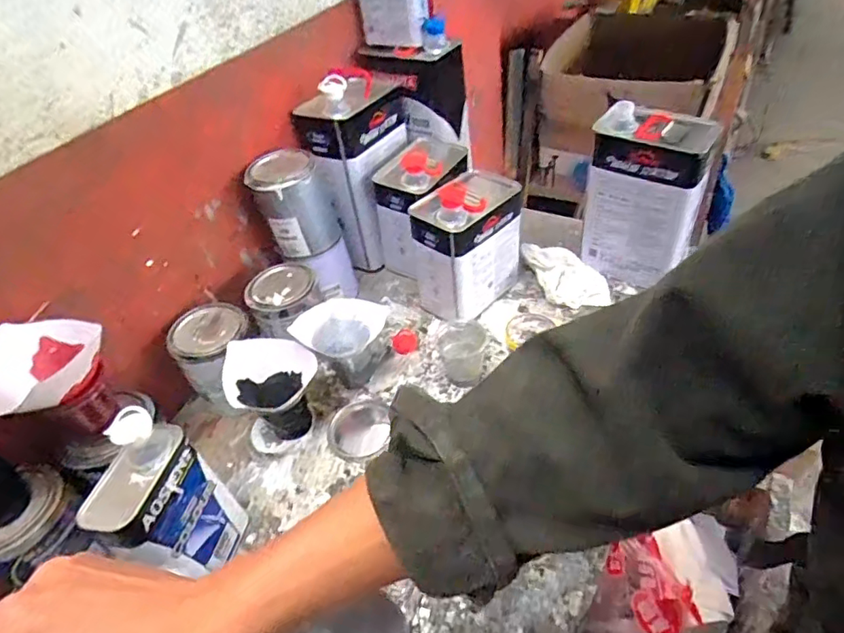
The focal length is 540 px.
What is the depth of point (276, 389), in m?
0.703
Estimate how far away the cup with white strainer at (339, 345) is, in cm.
81.2
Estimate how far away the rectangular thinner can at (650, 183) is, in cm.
88.8
